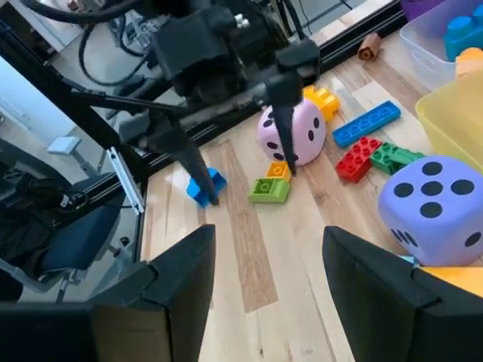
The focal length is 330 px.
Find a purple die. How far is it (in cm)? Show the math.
Position in the image: (446, 205)
Edge pixels: (403, 167), (482, 253)
Span in the image = sqrt((482 - 403)^2 + (253 - 167)^2) = 117 px
Physical span: about 10.4 cm
Depth = focal length * physical span / span in the image = 330 * 10.4 / 117 = 29.3 cm
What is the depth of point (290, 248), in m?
0.43
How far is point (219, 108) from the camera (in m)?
0.29
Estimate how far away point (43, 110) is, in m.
3.62
